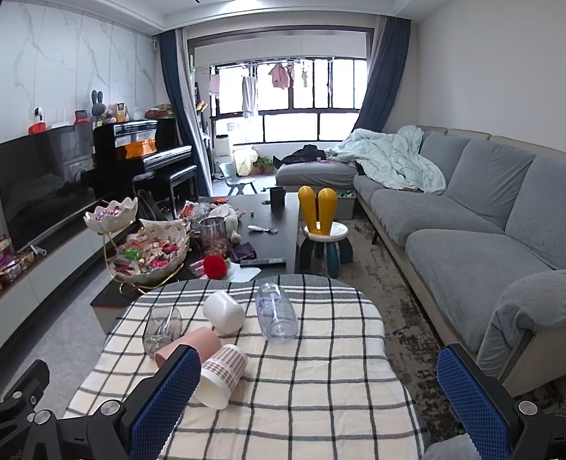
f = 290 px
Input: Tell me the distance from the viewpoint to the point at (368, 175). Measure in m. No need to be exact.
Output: About 2.17m.
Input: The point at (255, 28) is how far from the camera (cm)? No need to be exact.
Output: That's 292cm.
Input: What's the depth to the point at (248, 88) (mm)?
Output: About 4095mm from the camera.
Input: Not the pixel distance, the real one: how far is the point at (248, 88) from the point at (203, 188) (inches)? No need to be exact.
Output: Looks like 73in.
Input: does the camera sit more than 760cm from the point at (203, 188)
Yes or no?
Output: No.
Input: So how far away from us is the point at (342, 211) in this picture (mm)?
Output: Roughly 2534mm.
